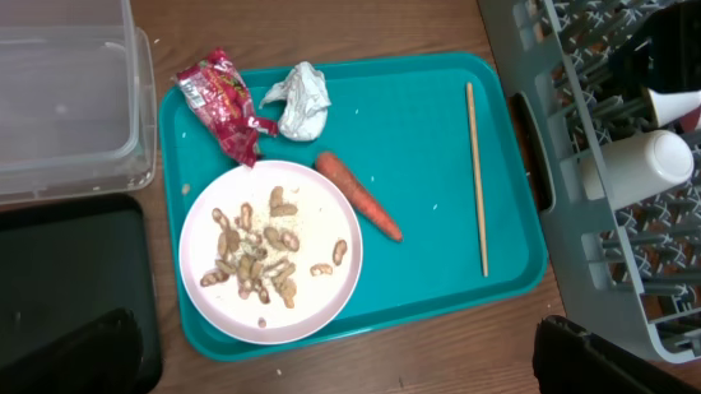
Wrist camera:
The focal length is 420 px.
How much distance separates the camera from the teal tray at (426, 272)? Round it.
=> Its depth is about 47 cm.
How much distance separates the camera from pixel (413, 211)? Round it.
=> Its depth is about 48 cm.
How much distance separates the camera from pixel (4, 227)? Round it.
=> Its depth is about 39 cm.
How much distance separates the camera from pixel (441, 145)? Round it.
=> Its depth is about 51 cm.
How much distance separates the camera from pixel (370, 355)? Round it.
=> Its depth is about 45 cm.
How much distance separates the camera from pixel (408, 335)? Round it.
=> Its depth is about 46 cm.
